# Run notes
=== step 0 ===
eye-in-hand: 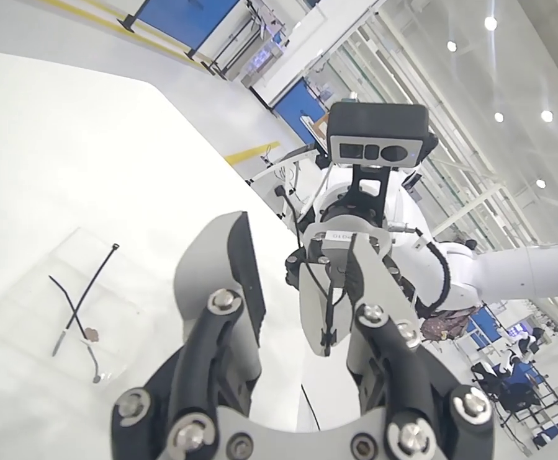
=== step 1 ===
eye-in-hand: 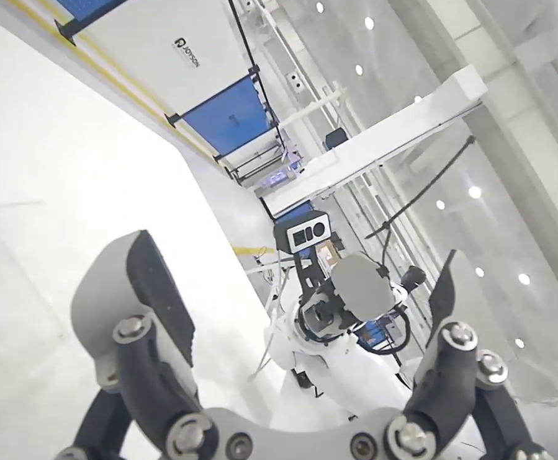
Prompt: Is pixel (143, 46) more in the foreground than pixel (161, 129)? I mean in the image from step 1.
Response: yes

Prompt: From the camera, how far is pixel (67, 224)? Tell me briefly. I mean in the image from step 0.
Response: 0.3 m, roughly.

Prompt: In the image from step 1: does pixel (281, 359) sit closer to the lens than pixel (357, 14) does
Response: yes

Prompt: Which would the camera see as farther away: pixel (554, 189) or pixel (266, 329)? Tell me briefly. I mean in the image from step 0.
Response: The more distant is pixel (554, 189).

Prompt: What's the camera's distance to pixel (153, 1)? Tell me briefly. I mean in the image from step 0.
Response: The camera is 2.9 m from pixel (153, 1).

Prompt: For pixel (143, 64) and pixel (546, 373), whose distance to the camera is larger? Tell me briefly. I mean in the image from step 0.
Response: Pixel (546, 373), it's more distant.

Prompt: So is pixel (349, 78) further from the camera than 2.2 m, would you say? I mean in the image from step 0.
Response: yes

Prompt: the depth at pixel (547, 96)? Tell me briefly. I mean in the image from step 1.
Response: The depth is 3.3 m.

